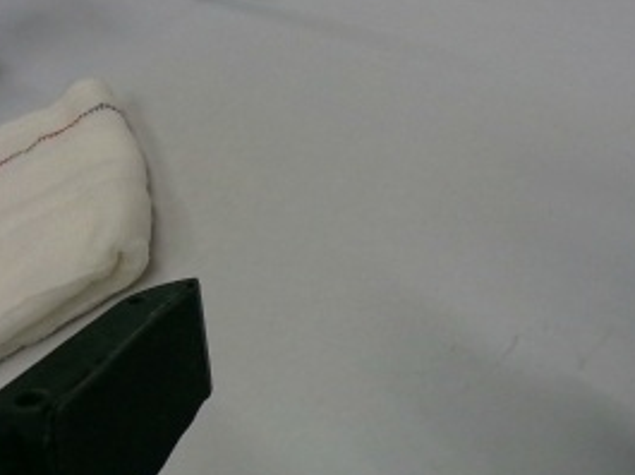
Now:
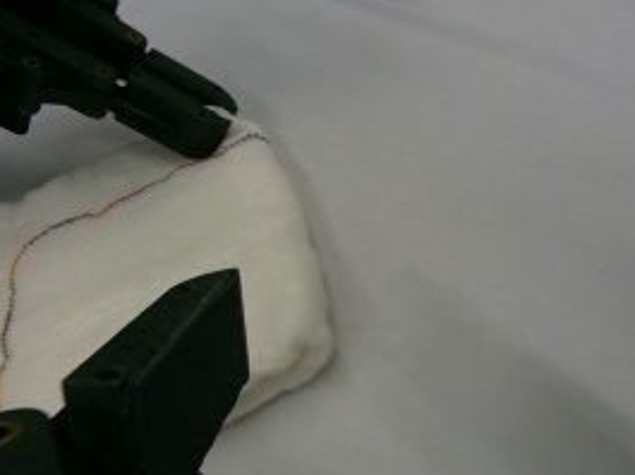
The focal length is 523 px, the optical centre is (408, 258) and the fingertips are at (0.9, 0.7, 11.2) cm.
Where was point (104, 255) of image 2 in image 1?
out of view
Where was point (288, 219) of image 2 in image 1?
[125, 166]
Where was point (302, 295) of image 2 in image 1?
[119, 217]
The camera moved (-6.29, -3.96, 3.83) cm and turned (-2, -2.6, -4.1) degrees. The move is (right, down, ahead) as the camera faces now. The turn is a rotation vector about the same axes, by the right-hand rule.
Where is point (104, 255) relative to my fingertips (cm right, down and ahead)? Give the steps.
Same point in image 1: out of view, so can't triangulate
Depth by eye ~ 18.4 cm
Right of the camera = (x - centre x) * depth / focal length = (104 - 408) * 18.4 / 523 = -10.7 cm
Down from the camera = (y - centre y) * depth / focal length = (255 - 258) * 18.4 / 523 = -0.1 cm
From the fingertips = (right, down, depth) - fingertips = (-10.7, -0.1, 18.4) - (0.9, 0.7, 11.2) = (-11.6, -0.8, 7.2) cm
Between the fingers? no
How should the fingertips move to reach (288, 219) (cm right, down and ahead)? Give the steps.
Same point in image 1: (125, 166)
Lens distortion: small
Corrected for the turn = (125, 166) rotated by (2, 2.6, 4.1) degrees = (161, 130)
Shift in x = 161 - 288 = -127 px
Pixels from centre = 161 - 408 = -247 px
Depth = (focal length * move right - pixels from centre * move ahead) / shift = (523 * (-6.29) - (-247) * 3.83) / (-127) = (-3289.67 - (-946.01)) / (-127) = -2343.66 / (-127) = 18.5 cm
Right of the camera = (x - centre x) * depth / focal length = (288 - 408) * 18.5 / 523 = -4.2 cm
Down from the camera = (y - centre y) * depth / focal length = (219 - 258) * 18.5 / 523 = -1.4 cm
From the fingertips = (right, down, depth) - fingertips = (-4.2, -1.4, 18.5) - (0.9, 0.7, 11.2) = (-5.1, -2.1, 7.3) cm
Between the fingers? no
